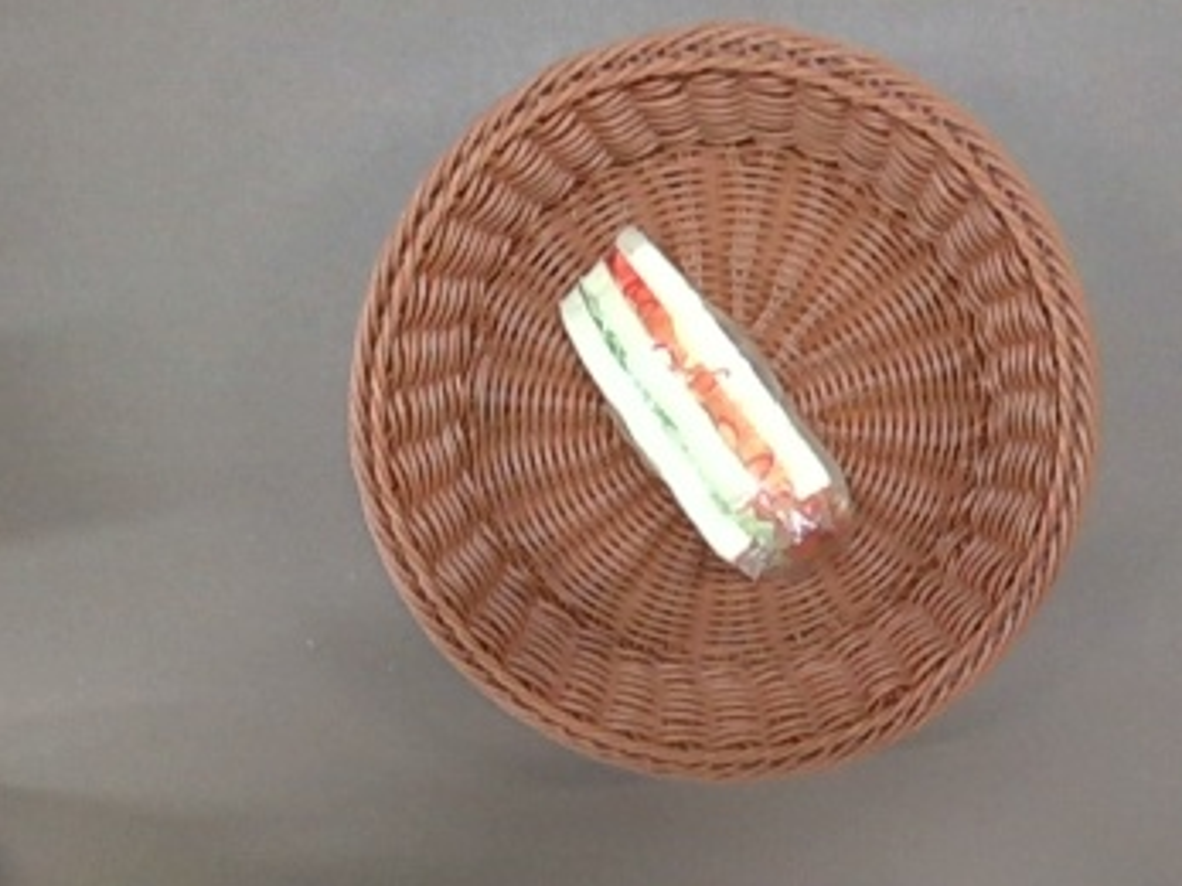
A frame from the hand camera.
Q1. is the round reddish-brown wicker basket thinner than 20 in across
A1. Yes.

